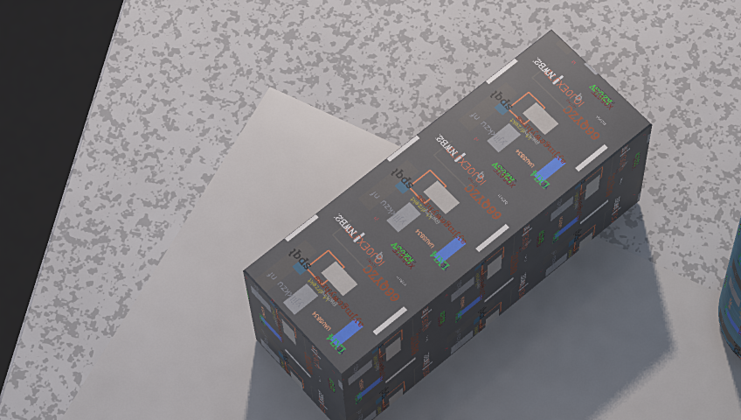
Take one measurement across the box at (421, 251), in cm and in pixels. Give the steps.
True span ≈ 20.7 cm
Edges: (281, 366), (616, 92)
Apparent span = √((616 - 281)² + (366 - 92)²) = 433 px
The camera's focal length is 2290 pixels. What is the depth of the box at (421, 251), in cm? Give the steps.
Distance from the camera = focal length · true span / apparent span = 2290 · 20.7 / 433 = 109.5 cm
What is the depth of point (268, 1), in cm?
120.3
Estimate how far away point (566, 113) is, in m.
1.075
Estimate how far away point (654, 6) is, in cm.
119.5
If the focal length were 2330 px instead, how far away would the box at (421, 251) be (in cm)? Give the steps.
Distance from the camera = focal length · true span / apparent span = 2330 · 20.7 / 433 = 111.4 cm
